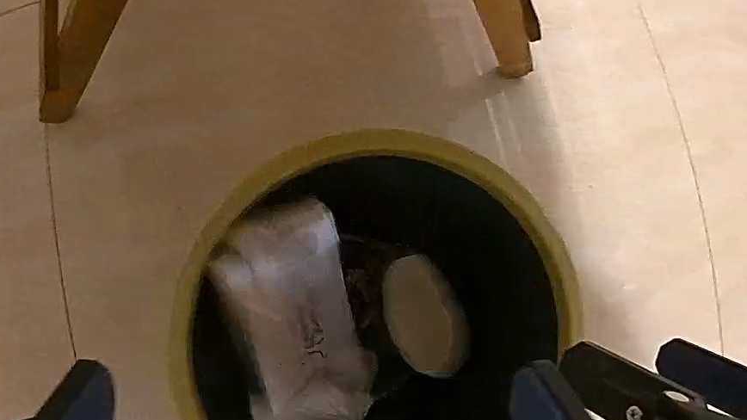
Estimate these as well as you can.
| max dimension of the paper cup located at <426, 318> (mm) | 103 |
| object width the paper cup located at <426, 318> (mm) | 61 |
